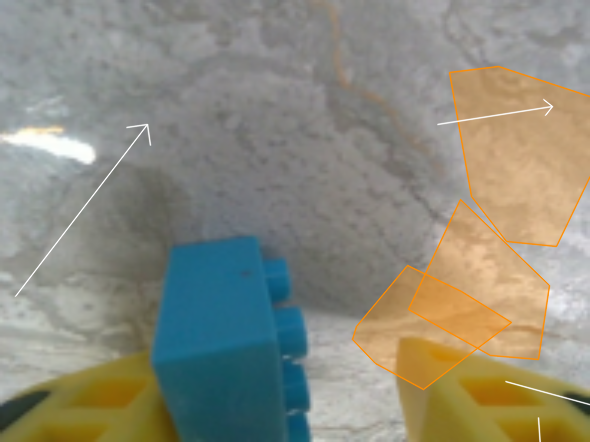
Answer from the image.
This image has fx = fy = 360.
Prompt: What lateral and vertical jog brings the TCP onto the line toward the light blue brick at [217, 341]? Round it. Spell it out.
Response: One centimetre left, three centimetres up

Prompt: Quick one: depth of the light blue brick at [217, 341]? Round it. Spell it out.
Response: Five centimetres

